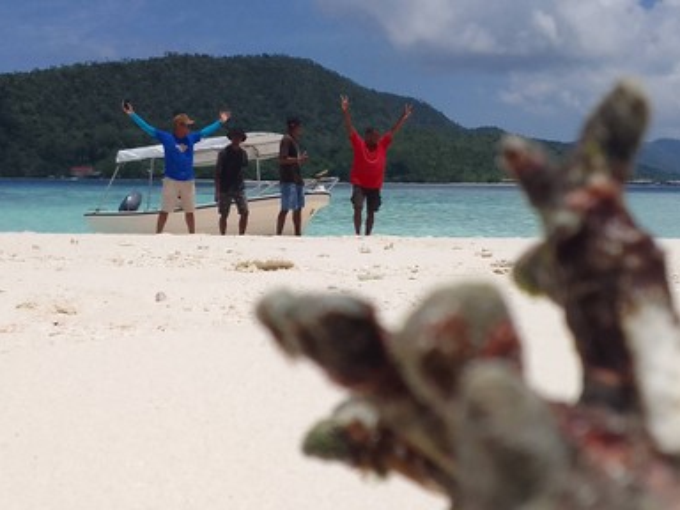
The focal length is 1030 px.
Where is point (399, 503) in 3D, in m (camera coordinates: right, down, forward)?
(0.18, 0.74, 3.05)

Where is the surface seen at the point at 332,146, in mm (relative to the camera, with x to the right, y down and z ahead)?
(-537, -7275, 68563)

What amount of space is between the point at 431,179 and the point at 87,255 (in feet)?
201

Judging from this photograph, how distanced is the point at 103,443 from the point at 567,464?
9.09 ft

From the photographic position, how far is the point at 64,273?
7548 mm

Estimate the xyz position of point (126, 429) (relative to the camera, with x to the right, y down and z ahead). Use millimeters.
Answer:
(-763, 624, 3657)

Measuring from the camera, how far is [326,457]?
58.2 inches

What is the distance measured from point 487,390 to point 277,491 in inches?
90.8

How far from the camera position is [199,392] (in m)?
4.07

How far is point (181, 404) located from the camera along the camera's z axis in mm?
3926

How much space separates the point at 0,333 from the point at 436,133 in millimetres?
74828

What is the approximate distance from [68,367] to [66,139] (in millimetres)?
70987

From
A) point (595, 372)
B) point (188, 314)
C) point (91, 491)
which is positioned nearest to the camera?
point (595, 372)

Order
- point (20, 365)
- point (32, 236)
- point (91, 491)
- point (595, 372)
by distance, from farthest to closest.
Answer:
1. point (32, 236)
2. point (20, 365)
3. point (91, 491)
4. point (595, 372)

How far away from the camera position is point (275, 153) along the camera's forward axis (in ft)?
61.9

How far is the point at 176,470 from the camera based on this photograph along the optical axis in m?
3.30

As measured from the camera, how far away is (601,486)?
0.99 m

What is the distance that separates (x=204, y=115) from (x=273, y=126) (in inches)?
233

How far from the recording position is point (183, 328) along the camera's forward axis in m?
5.33

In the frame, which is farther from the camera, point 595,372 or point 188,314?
point 188,314

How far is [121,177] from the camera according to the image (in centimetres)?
6900

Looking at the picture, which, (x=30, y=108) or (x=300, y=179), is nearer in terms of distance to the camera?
(x=300, y=179)

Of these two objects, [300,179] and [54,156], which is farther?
[54,156]
